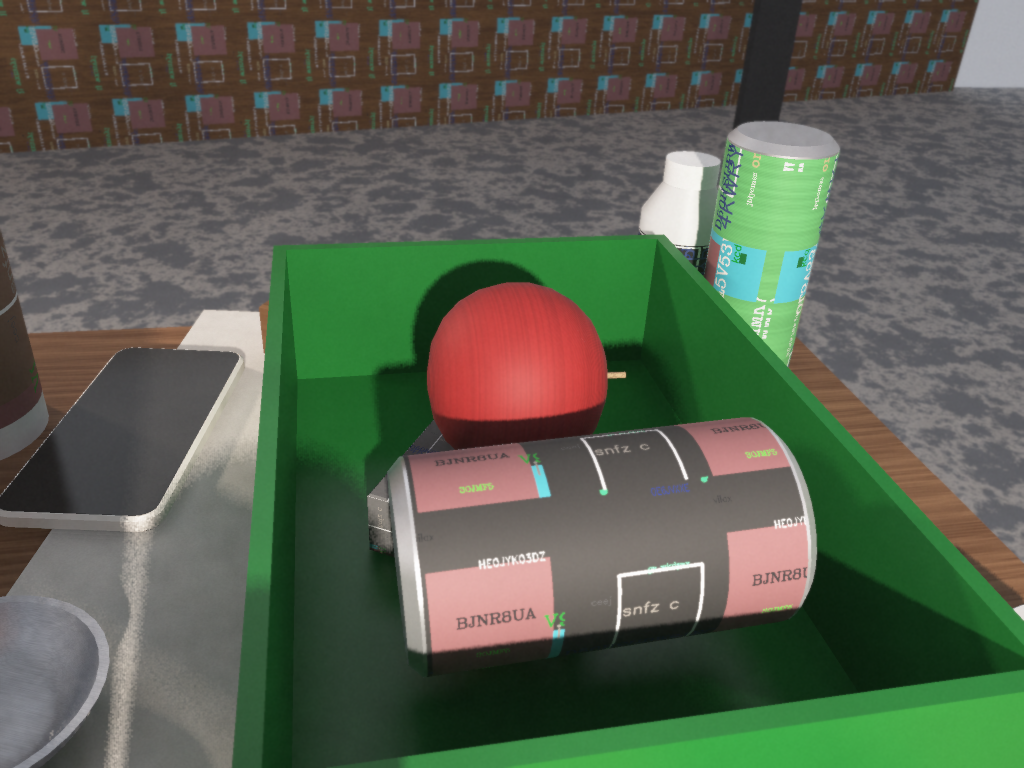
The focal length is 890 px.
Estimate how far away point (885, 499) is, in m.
0.280
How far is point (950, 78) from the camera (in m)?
5.113
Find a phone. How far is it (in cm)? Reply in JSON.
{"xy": [124, 443], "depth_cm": 39.7}
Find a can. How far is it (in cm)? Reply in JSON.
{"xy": [770, 224], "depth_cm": 42.4}
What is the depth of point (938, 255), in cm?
287.1
